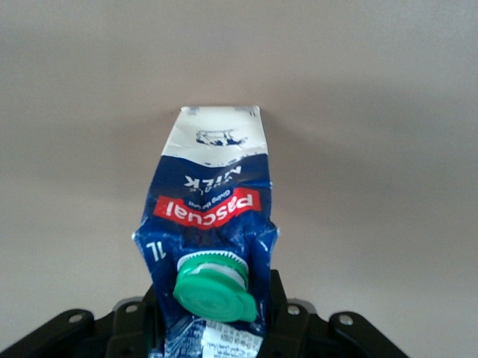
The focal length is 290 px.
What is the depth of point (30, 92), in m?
0.269
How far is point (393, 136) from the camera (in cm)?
28.7
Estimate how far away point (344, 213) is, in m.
0.333
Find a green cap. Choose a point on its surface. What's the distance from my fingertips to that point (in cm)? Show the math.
Where the fingertips would meet: pixel (221, 285), depth ≈ 16.4 cm
Green cap: pixel (211, 281), depth ≈ 11.2 cm
Forward = object depth - fingertip depth = 11.2 - 16.4 = -5.2 cm
Right of the fingertips ≈ 0.0 cm
Down from the fingertips ≈ -2.0 cm
Total distance = √(forward² + right² + down²) = √((-5.2)² + 0.0² + (-2.0)²) = 5.6 cm
